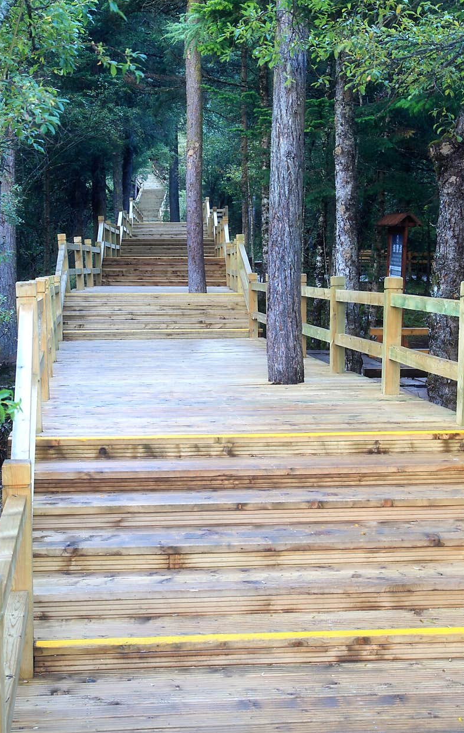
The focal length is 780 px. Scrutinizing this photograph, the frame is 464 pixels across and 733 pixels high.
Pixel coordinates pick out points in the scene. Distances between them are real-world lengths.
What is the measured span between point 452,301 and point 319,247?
13.9 m

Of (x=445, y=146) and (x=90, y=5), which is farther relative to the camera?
(x=445, y=146)

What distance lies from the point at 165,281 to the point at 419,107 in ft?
33.5

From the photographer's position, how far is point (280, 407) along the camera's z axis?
649cm

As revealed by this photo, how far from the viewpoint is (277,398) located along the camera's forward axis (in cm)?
700

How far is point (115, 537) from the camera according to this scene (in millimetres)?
4263

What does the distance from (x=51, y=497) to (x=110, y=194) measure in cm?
2938

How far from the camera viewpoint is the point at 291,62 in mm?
7405

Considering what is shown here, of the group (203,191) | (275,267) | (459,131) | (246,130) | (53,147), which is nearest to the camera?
(275,267)

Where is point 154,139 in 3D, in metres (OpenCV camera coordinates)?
(-2.66, -7.82, 26.89)

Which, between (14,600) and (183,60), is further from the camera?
(183,60)

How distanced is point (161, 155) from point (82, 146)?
1543 cm

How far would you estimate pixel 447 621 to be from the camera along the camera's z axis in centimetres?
381

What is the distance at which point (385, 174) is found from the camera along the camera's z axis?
16.6 m

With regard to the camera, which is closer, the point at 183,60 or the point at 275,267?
the point at 275,267

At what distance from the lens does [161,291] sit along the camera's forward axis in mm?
16846

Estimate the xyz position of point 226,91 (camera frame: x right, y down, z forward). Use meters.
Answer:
(-0.13, -6.51, 18.49)

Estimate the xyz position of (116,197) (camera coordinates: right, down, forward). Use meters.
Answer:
(-3.94, -5.77, 26.60)

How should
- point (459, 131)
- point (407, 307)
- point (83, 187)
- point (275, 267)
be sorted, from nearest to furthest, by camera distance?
point (407, 307)
point (275, 267)
point (459, 131)
point (83, 187)

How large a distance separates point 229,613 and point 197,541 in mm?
518

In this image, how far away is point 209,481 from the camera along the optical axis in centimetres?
486

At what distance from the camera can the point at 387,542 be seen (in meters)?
4.29

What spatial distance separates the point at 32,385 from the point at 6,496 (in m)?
1.19
